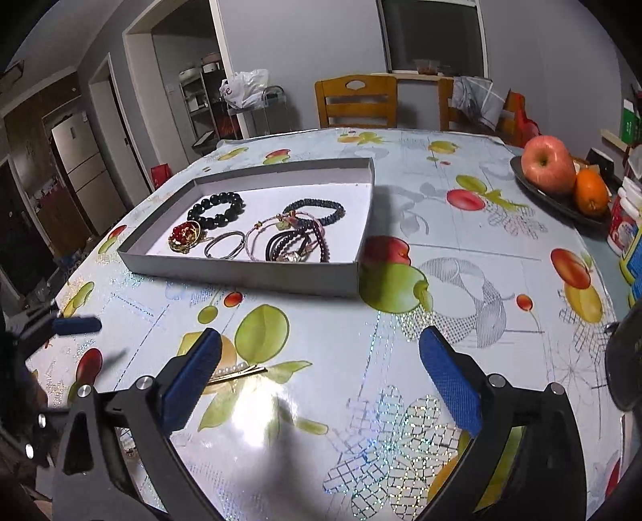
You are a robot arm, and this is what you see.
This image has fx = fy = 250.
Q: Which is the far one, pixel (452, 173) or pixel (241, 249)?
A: pixel (452, 173)
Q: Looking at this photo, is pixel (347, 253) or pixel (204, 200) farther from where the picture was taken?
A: pixel (204, 200)
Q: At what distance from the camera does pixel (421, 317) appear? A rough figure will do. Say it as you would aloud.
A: six inches
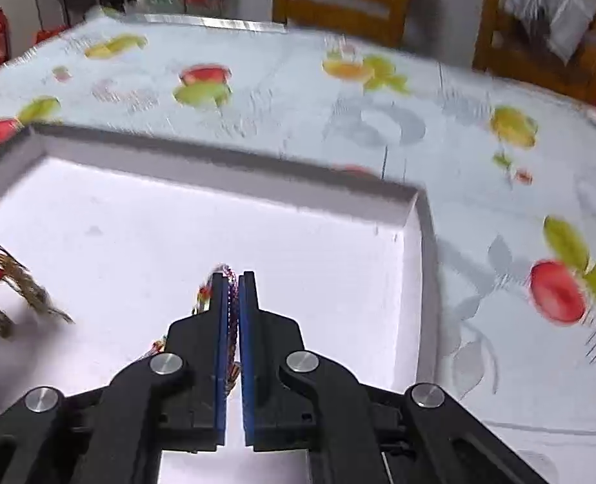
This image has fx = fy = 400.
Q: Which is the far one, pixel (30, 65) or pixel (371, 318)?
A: pixel (30, 65)
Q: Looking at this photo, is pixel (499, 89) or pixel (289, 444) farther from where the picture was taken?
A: pixel (499, 89)
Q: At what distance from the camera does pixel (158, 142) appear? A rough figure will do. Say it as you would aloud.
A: ten inches
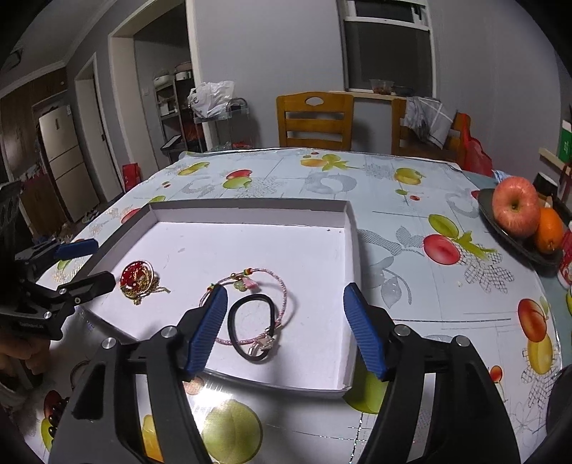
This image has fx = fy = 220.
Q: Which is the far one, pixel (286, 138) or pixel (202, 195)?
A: pixel (286, 138)
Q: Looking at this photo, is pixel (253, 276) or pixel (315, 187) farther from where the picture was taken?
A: pixel (315, 187)
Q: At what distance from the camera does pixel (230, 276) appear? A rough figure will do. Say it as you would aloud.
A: eight inches
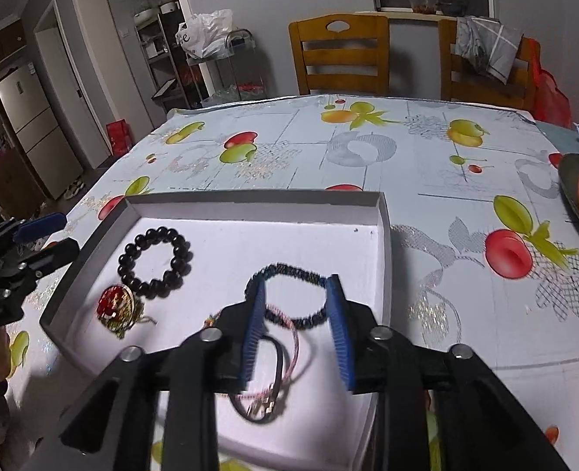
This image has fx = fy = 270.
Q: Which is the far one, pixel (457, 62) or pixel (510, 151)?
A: pixel (457, 62)
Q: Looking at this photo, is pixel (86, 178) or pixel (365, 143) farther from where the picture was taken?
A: pixel (86, 178)
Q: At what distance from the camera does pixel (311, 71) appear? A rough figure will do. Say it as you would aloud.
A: forty inches
